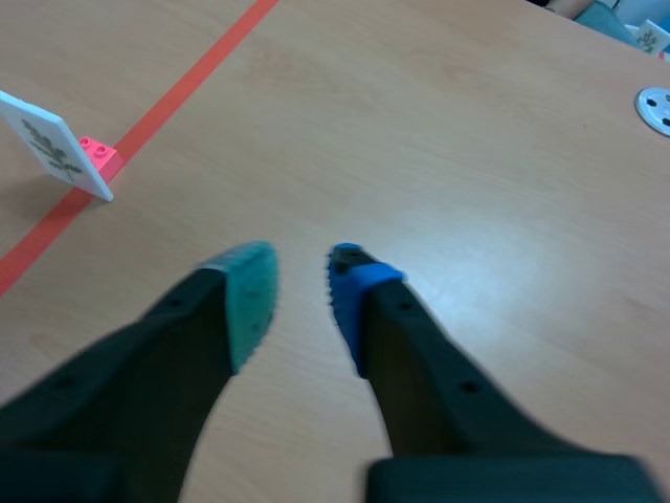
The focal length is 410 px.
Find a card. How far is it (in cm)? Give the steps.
Pixel: (47, 146)
Endpoints: (14, 96), (99, 197)
Apparent size = sqrt((99 - 14)^2 + (197 - 96)^2) = 132 px
Physical size ≈ 9.7 cm
Depth = focal length * physical size / apparent size = 410 * 9.7 / 132 = 30.1 cm
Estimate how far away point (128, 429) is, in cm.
6.8
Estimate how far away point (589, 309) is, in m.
0.37
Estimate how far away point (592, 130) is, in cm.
46.5
